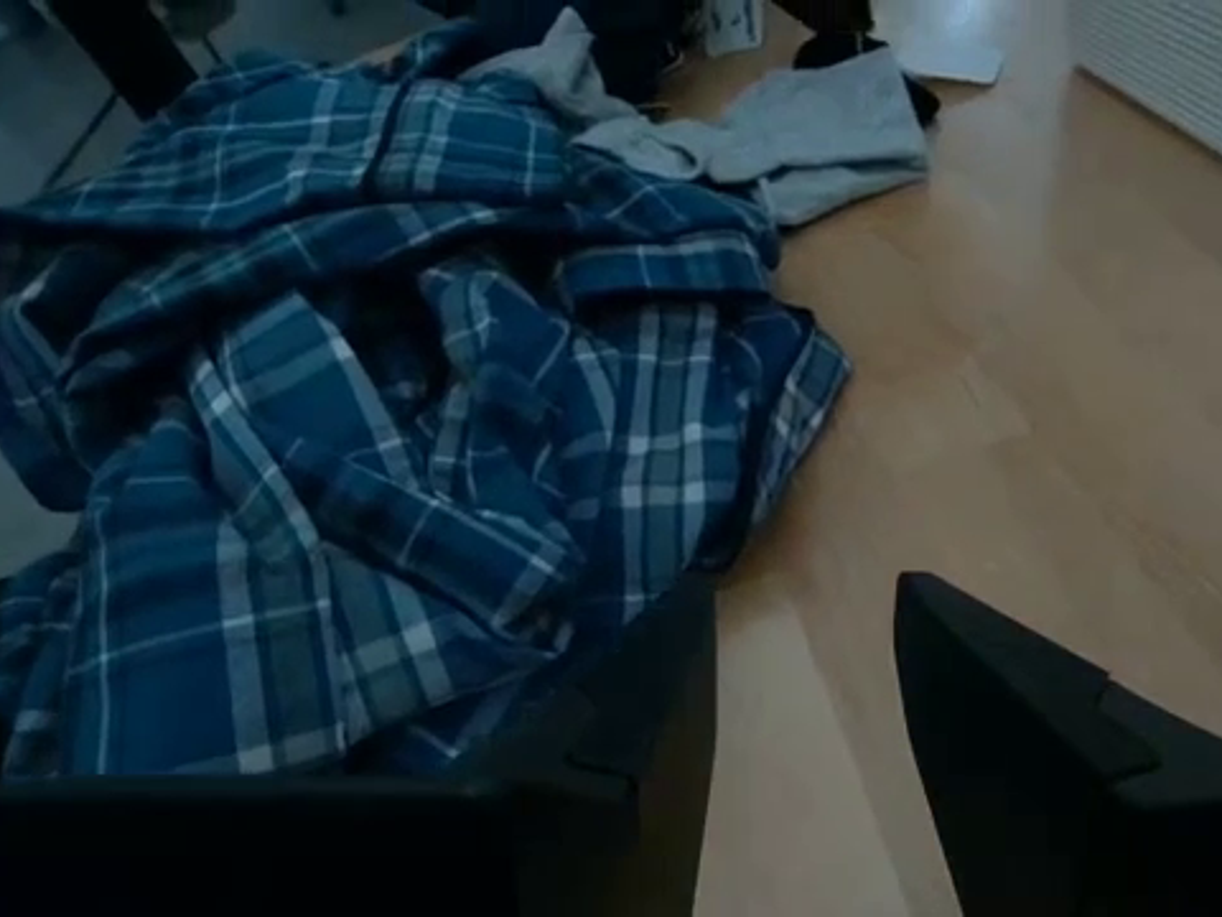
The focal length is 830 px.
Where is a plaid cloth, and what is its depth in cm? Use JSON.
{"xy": [400, 370], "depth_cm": 25.3}
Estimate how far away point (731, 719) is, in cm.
24.5
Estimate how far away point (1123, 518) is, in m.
0.26
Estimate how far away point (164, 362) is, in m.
0.24
